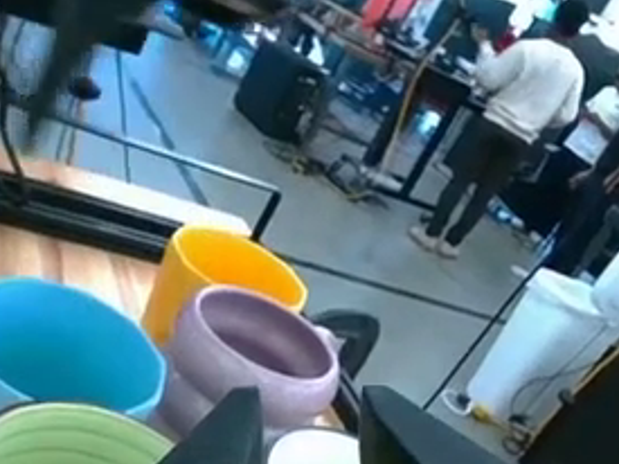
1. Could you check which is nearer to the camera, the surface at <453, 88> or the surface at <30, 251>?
surface at <30, 251>
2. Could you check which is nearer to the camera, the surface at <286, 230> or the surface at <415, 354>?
surface at <415, 354>
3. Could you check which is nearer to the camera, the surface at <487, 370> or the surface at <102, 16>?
surface at <102, 16>
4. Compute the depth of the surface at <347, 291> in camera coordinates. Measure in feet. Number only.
11
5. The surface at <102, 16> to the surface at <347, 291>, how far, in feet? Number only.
10
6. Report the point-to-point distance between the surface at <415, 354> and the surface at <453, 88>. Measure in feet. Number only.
7
